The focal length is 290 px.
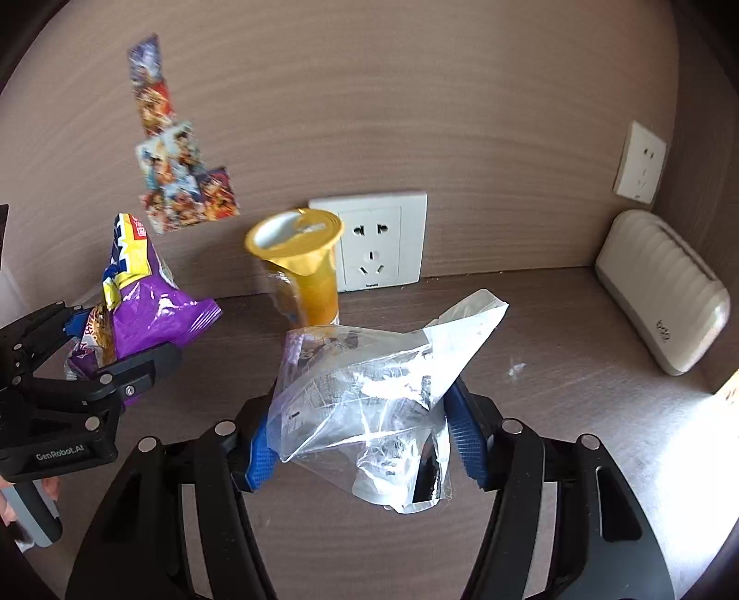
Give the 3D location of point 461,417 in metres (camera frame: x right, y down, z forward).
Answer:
(0.031, 0.038, 0.085)

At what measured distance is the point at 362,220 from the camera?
198 mm

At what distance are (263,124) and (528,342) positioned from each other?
24.8cm

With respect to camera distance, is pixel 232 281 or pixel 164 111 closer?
pixel 164 111

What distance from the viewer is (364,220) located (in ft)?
0.65

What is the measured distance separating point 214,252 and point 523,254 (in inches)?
11.16

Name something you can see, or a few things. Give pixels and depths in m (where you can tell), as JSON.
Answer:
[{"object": "yellow cup", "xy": [300, 268], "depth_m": 0.139}, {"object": "clear plastic wrapper", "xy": [370, 393]}]

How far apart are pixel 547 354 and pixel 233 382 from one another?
0.24 meters

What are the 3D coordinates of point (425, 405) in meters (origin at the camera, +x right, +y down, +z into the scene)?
(0.019, 0.035, 0.091)

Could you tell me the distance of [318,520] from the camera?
0.388 feet

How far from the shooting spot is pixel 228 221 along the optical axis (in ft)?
0.64

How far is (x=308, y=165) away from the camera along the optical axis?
6.85 inches

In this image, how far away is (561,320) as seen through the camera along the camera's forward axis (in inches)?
8.28

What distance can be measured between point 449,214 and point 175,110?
0.22 m

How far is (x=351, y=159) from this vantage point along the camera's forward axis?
0.17 m

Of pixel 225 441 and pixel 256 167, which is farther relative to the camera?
pixel 256 167

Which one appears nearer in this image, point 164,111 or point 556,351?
point 164,111

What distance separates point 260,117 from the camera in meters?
0.14
